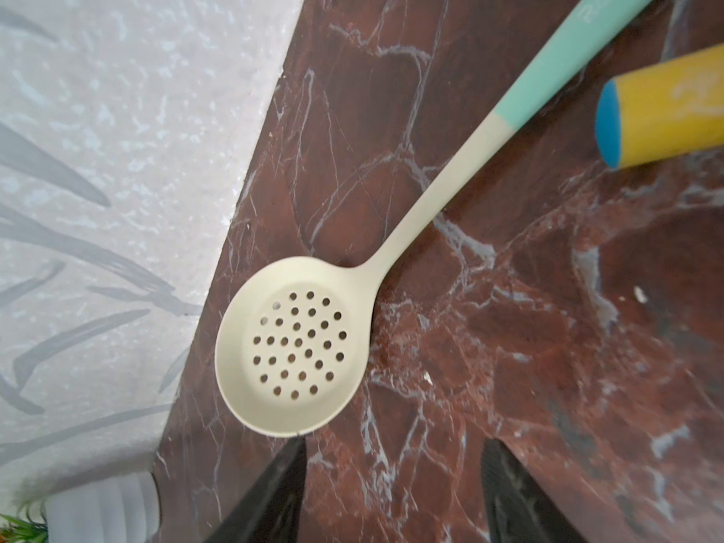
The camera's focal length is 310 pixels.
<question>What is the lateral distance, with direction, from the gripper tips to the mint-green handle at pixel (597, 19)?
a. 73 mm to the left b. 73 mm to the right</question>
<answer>b</answer>
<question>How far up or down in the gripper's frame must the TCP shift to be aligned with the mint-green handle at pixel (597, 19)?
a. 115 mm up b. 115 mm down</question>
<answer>a</answer>
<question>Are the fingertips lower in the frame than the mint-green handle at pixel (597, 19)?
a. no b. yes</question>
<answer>b</answer>
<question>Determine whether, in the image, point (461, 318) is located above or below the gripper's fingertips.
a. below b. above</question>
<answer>b</answer>
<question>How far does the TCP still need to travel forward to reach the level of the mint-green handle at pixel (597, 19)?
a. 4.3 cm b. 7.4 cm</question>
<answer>b</answer>
